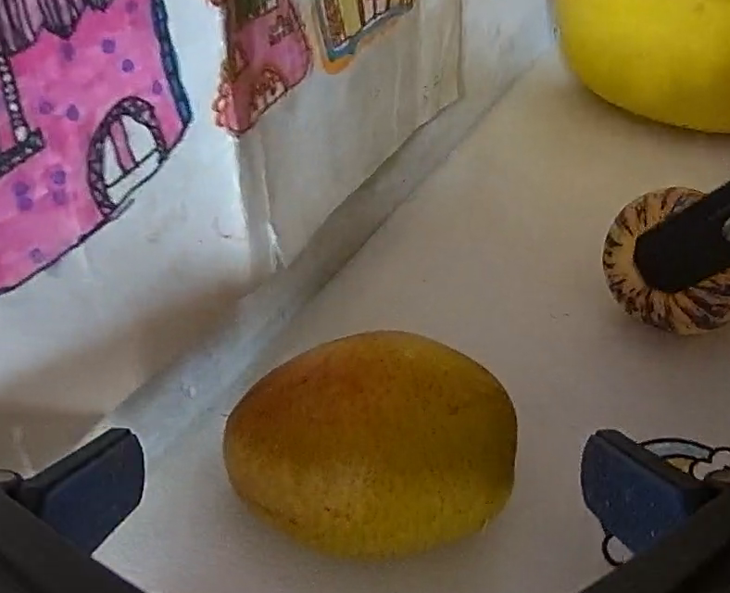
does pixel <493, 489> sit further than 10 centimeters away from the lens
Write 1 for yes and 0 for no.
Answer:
1
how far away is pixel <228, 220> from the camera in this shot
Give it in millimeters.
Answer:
179 millimeters
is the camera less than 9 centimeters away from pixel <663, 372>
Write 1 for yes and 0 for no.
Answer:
0
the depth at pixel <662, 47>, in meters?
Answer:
0.305 meters
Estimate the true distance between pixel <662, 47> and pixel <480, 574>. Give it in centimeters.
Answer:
27.0 centimeters
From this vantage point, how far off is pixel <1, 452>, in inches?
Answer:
4.9 inches
